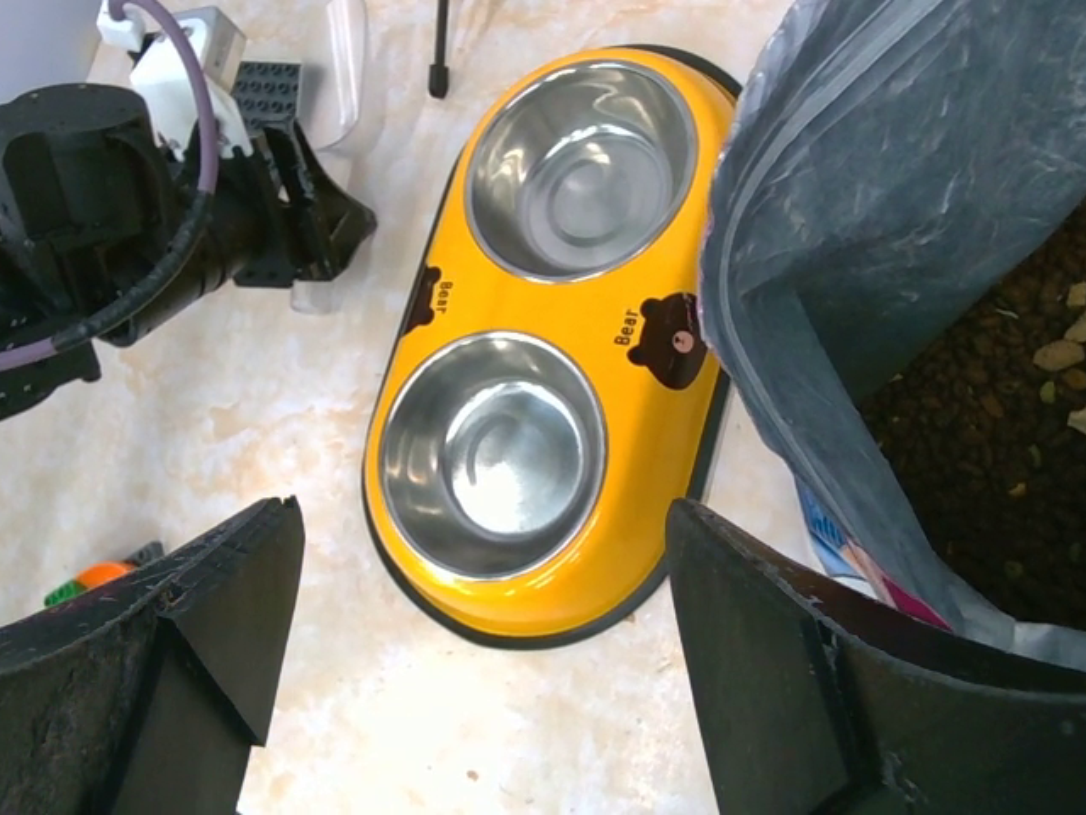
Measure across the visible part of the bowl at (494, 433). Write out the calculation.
Actual span ≈ 13.7 cm
Edges: (492, 331), (492, 578)
Span in the image = 578 - 331 = 247 px
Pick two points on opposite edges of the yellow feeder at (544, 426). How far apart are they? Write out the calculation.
Actual span ≈ 35.8 cm
Edges: (487, 644), (646, 47)
Span in the image = sqrt((646 - 487)^2 + (644 - 47)^2) = 618 px
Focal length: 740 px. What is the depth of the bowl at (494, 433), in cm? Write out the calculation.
Distance = focal length * actual span / span in the image = 740 * 13.7 / 247 = 41.0 cm
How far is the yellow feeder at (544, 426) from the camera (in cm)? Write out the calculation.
Distance = focal length * actual span / span in the image = 740 * 35.8 / 618 = 42.9 cm
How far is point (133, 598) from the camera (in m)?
0.091
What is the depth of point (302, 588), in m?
0.494
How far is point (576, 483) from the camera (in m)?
0.416
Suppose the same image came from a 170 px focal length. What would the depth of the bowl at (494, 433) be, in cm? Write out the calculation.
Distance = focal length * actual span / span in the image = 170 * 13.7 / 247 = 9.4 cm
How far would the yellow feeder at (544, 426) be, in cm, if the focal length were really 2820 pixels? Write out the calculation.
Distance = focal length * actual span / span in the image = 2820 * 35.8 / 618 = 163.4 cm
